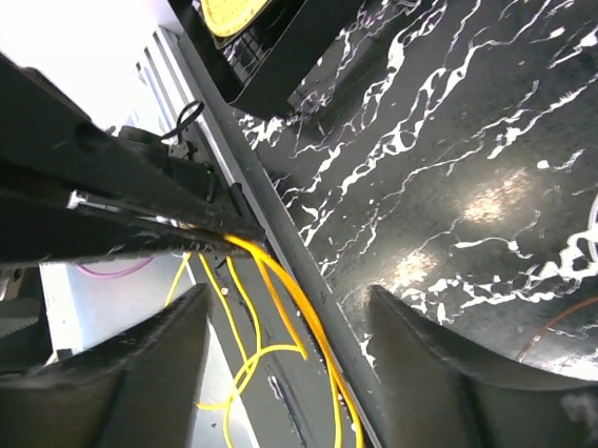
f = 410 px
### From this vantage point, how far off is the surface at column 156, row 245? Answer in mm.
The camera is 131 mm from the surface at column 156, row 245.

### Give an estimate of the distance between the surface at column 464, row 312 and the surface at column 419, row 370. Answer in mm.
The distance is about 241 mm.

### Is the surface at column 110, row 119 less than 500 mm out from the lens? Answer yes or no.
no

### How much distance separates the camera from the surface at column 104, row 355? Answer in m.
0.081 m.

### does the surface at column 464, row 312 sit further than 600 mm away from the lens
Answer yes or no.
no

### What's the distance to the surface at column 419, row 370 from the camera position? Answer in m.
About 0.083 m.

